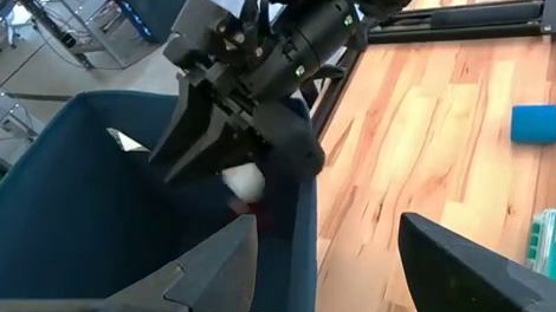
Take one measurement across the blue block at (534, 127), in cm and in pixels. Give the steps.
Physical span ≈ 4.9 cm
Edges: (534, 105), (534, 143)
Span in the image = 143 − 105 = 38 px
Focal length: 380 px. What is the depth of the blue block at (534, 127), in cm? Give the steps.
Distance = focal length × physical span / span in the image = 380 × 4.9 / 38 = 49.0 cm
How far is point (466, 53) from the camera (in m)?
0.65
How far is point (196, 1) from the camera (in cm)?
28.6
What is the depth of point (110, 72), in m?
3.49
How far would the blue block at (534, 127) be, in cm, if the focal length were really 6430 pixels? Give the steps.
Distance = focal length × physical span / span in the image = 6430 × 4.9 / 38 = 829.1 cm
